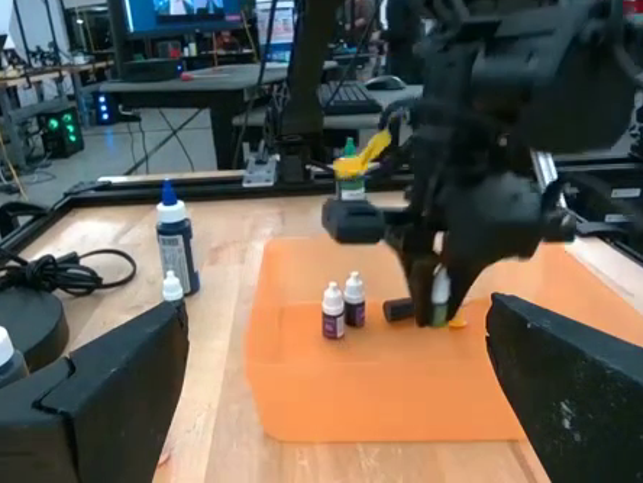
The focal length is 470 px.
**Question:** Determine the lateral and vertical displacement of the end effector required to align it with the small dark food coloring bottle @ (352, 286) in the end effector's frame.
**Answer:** right by 4.3 cm, down by 13.3 cm

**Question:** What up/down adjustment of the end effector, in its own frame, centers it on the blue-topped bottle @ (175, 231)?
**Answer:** down by 10.3 cm

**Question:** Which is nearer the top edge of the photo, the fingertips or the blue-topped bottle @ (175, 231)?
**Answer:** the blue-topped bottle @ (175, 231)

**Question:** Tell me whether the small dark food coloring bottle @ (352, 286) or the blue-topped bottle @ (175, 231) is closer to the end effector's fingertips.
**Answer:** the small dark food coloring bottle

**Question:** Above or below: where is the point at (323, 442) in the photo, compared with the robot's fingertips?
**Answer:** below

